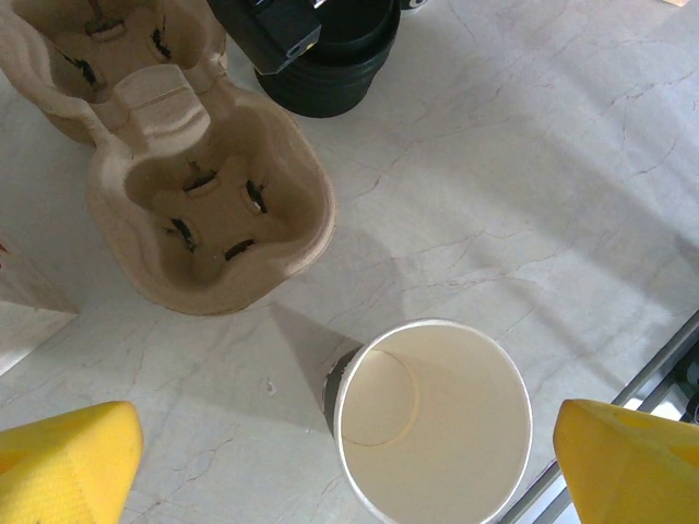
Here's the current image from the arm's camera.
<question>in the photo, does the cup at (437, 426) have to go down or up to get to the empty cardboard carrier at (208, 207)? Return JSON.</question>
<answer>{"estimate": "up"}</answer>
<question>Which way do you shift the gripper sideways to widen the gap between it and the empty cardboard carrier at (208, 207)? Return JSON.</question>
<answer>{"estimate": "right"}</answer>
<question>Which way, left or right, should the cup at (437, 426) be dragged across the image to reach the empty cardboard carrier at (208, 207)? Return JSON.</question>
<answer>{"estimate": "left"}</answer>
